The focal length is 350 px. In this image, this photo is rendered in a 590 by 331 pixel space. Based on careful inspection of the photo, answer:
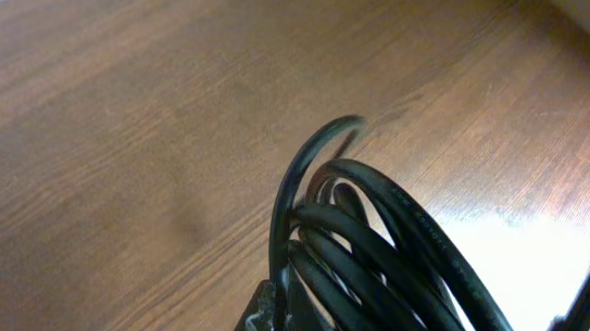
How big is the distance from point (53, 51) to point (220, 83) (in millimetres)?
193

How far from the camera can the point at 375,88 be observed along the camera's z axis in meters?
0.49

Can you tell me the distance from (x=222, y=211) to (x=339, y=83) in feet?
0.76

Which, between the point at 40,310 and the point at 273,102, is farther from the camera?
the point at 273,102

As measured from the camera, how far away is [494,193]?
46.8cm

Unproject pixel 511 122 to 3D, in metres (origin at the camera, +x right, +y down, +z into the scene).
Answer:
(0.316, -0.063, 0.520)

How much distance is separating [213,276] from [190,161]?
0.421ft

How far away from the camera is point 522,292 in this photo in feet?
1.40

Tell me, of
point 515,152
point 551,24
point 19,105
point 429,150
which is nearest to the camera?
point 19,105

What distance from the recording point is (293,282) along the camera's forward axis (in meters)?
0.09

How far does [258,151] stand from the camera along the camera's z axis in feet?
1.36

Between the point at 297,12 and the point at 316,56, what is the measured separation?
0.254ft

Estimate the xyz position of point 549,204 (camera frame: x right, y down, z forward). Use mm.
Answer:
(346, 53, 482)

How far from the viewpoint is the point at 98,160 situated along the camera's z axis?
1.217ft

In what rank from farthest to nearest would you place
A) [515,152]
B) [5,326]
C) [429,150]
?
1. [515,152]
2. [429,150]
3. [5,326]

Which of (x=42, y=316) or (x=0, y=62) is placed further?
(x=0, y=62)

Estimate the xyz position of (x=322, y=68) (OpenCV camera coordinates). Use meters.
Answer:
(0.036, -0.130, 0.479)

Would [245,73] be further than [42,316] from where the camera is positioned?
Yes

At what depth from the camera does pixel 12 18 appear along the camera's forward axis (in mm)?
408

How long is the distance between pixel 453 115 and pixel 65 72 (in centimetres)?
49.7

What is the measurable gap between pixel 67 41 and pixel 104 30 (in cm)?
4.3

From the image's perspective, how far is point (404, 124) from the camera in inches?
18.73

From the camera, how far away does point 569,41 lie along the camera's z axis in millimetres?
618
